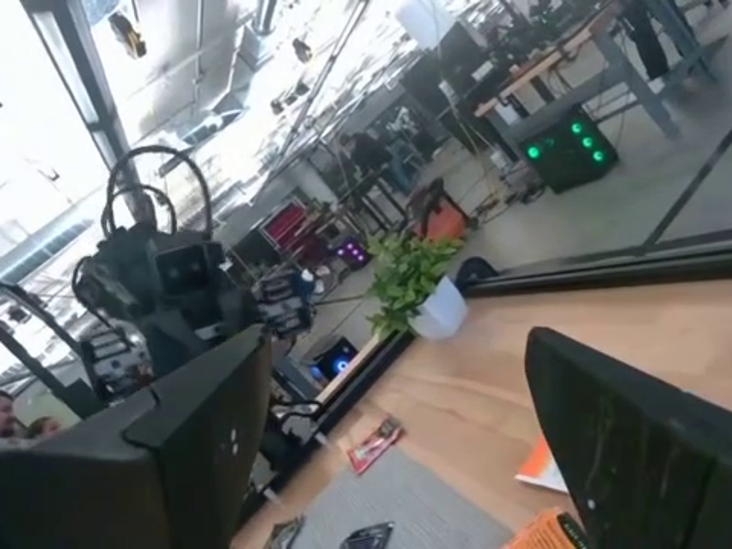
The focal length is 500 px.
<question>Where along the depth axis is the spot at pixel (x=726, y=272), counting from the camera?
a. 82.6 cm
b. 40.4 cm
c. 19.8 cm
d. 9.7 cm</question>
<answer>b. 40.4 cm</answer>
